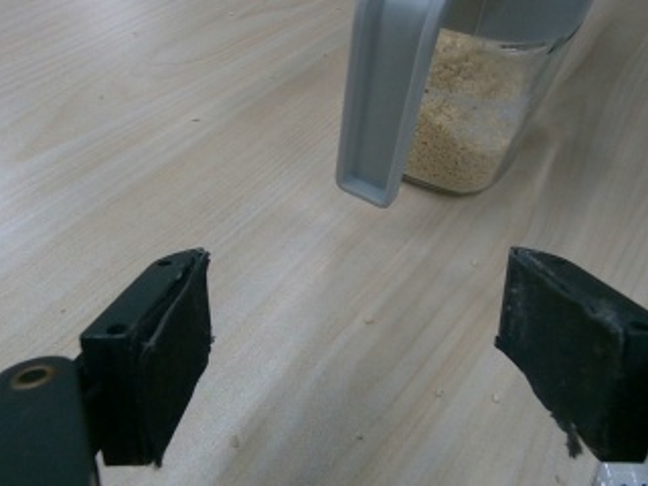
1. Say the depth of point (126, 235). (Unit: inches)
6.7
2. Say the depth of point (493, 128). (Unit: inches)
6.2
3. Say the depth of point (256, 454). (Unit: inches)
4.9
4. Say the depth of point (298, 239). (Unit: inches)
6.7
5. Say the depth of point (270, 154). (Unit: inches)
7.9
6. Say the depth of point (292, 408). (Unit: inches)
5.2
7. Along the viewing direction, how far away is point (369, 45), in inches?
4.7
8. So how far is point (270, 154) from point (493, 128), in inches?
3.7
